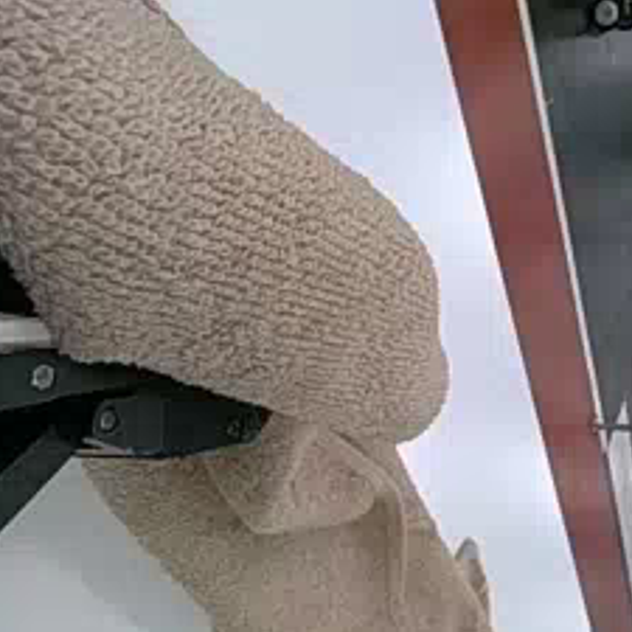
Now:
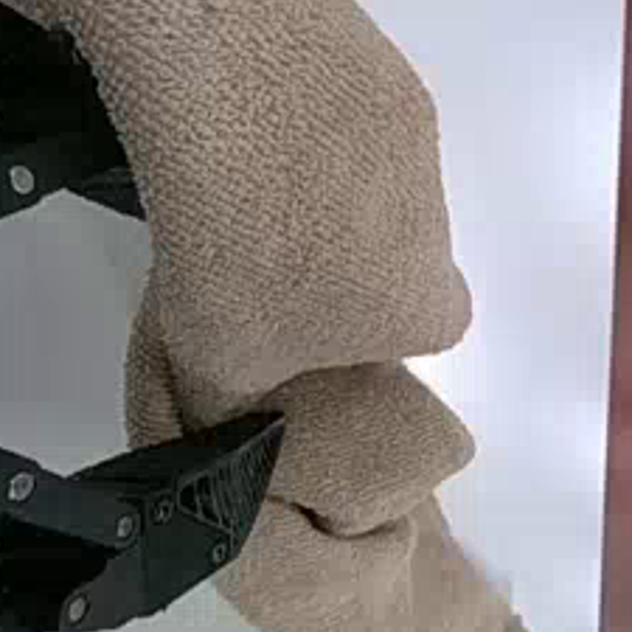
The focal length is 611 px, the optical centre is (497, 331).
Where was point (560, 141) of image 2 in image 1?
[387, 64]
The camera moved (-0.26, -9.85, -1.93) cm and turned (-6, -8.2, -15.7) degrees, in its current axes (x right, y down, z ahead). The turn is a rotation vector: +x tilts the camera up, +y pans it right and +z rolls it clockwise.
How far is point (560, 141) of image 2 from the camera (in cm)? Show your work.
In image 1: (387, 64)
Lens distortion: small
Without the rotation = (387, 64) rotated by (6, 8.2, 15.7) degrees = (560, -22)
Disparity in y = -22 - 141 = -163 px
Pixels from centre = -22 - 331 = -353 px
Depth = (focal length * move down - pixels from centre * move ahead) / disparity = (611 * (-9.85) - (-353) * (-1.93)) / (-163) = (-6018.35 - 681.29) / (-163) = -6699.64 / (-163) = 41.1 cm
